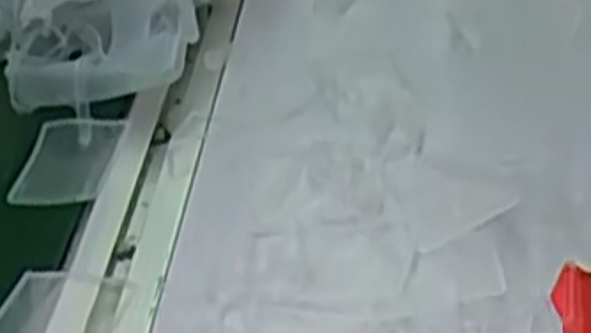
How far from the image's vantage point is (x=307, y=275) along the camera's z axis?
0.380 m

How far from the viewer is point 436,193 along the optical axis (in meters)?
0.409

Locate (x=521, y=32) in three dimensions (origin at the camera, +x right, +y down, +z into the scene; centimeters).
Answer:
(21.7, -12.8, 95.9)

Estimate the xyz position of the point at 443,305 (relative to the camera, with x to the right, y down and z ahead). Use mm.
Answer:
(53, 50, 362)

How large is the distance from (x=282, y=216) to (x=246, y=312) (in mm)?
57

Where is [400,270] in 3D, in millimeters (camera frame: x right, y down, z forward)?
(40, 39, 382)

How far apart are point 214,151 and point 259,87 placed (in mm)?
57

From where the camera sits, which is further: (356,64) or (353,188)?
(356,64)

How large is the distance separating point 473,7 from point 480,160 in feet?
1.723

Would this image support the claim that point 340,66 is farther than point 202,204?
Yes

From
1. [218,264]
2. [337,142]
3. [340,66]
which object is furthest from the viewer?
[340,66]

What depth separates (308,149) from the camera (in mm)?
451

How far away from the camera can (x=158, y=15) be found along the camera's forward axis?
1.622 ft

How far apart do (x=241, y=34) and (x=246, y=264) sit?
0.607 ft

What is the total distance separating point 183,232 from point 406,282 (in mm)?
98

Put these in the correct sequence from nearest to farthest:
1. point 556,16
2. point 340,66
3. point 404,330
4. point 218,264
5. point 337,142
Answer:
point 404,330 → point 218,264 → point 337,142 → point 340,66 → point 556,16

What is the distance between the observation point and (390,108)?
1.541 ft

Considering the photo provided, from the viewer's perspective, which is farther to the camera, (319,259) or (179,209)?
(179,209)

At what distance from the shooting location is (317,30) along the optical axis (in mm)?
542

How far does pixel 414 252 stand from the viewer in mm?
388

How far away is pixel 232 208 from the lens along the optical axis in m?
0.429

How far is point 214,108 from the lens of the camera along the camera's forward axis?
49.5 cm

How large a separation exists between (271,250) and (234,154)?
7.2 centimetres
